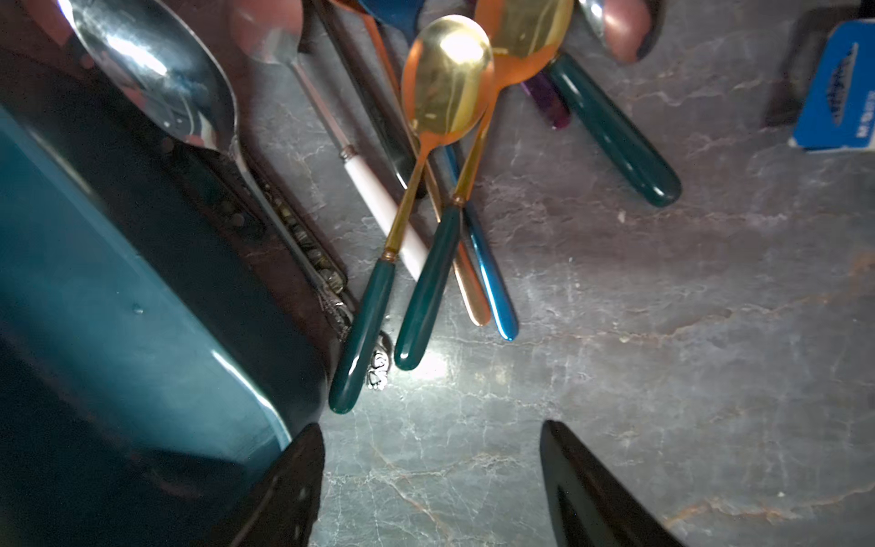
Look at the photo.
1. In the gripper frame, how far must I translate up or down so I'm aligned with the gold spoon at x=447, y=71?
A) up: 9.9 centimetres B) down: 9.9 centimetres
A
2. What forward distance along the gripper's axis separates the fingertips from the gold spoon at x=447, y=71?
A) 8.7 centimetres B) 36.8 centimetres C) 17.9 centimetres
A
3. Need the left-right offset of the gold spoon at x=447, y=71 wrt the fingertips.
right: 0.5 centimetres
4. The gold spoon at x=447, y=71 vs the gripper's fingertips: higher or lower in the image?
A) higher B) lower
A
